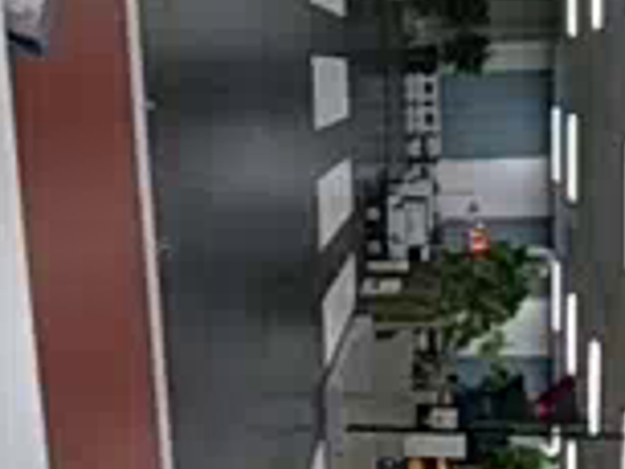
### Looking at this photo, what's the depth of pixel column 283, row 75? A rough figure will do.
~5.6 m

### how much further is pixel column 406, row 299 than pixel column 67, row 430 from the cam
A rough figure will do.
~6.4 m

### distance camera pixel column 226, row 250
A rough figure will do.
~4.2 m

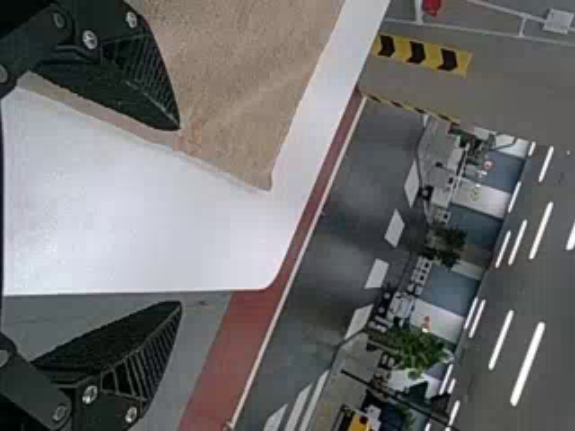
### Looking at this photo, what's the depth of pixel column 457, row 315? A rough figure will do.
~13.7 m

### how much further is pixel column 536, row 406 than pixel column 538, row 87 from the cam
A rough figure will do.
~2.5 m

### distance camera pixel column 290, row 351
A rough figure will do.
~4.0 m

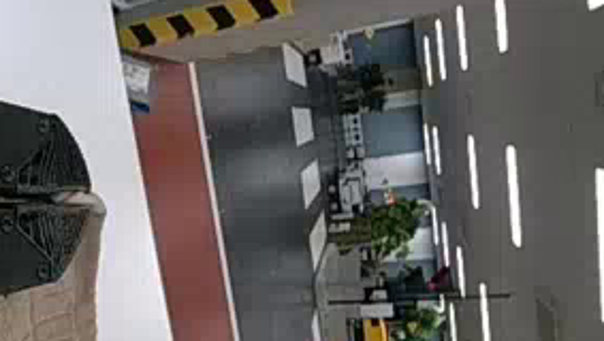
### Looking at this photo, what's the depth of pixel column 197, row 271? A rough figure will do.
~2.8 m

### distance camera pixel column 131, row 11
A rough figure will do.
~2.0 m

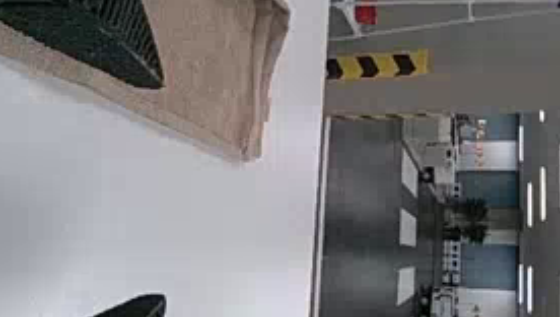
### Looking at this photo, what's the depth of pixel column 445, row 208? A rough figure will do.
~12.2 m

### distance camera pixel column 151, row 192
A rough figure will do.
~0.3 m

